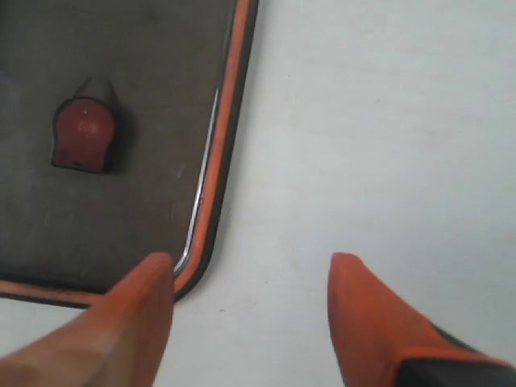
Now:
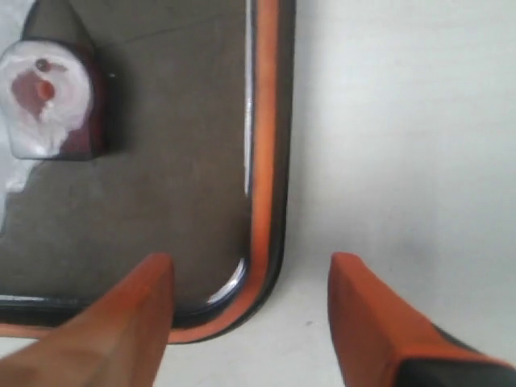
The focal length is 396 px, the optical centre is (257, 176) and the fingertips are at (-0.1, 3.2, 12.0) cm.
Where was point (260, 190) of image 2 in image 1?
[205, 204]
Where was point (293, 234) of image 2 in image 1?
[220, 238]
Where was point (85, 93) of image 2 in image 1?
[109, 132]
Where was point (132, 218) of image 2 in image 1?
[116, 218]
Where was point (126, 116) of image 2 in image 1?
[127, 151]
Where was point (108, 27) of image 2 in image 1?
[130, 99]
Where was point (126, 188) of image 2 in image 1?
[117, 196]
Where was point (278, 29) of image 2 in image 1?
[230, 114]
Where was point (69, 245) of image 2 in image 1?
[66, 231]
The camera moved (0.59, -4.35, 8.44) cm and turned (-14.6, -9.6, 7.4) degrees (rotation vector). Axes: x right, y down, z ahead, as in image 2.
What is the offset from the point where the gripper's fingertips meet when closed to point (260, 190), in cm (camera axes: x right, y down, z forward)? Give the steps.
Same point in image 1: (205, 204)
Lens distortion: small
Without the rotation = (205, 204) rotated by (14.6, 9.6, -7.4) degrees = (269, 105)
Shift in y = 105 - 190 = -85 px
Pixels from centre = 105 - 176 = -71 px
Depth = (focal length × move down - pixels from centre × move ahead) / shift = (396 × (-4.35) - (-71) × 8.44) / (-85) = (-1722.6 - (-599.24)) / (-85) = -1123.36 / (-85) = 13.2 cm
Right of the camera = (x - centre x) × depth / focal length = (260 - 257) × 13.2 / 396 = 0.1 cm
Down from the camera = (y - centre y) × depth / focal length = (190 - 176) × 13.2 / 396 = 0.5 cm
Offset = (right, down, depth) - fingertips = (0.1, 0.5, 13.2) - (-0.1, 3.2, 12.0) = (0.2, -2.7, 1.2) cm
Between the fingers? no
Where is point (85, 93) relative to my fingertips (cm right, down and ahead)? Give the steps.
Same point in image 1: (109, 132)
Lens distortion: small
Without the rotation = (109, 132) rotated by (14.6, 9.6, -7.4) degrees = (164, 45)
Shift in x = 164 - 85 = 79 px
Pixels from centre = 164 - 257 = -93 px
Depth = (focal length × move right - pixels from centre × move ahead) / shift = (396 × 0.59 - (-93) × 8.44) / 79 = (233.64 - (-784.92)) / 79 = 1018.56 / 79 = 12.9 cm
Right of the camera = (x - centre x) × depth / focal length = (85 - 257) × 12.9 / 396 = -5.6 cm
Down from the camera = (y - centre y) × depth / focal length = (93 - 176) × 12.9 / 396 = -2.7 cm
Offset = (right, down, depth) - fingertips = (-5.6, -2.7, 12.9) - (-0.1, 3.2, 12.0) = (-5.5, -5.9, 0.9) cm
Between the fingers? no
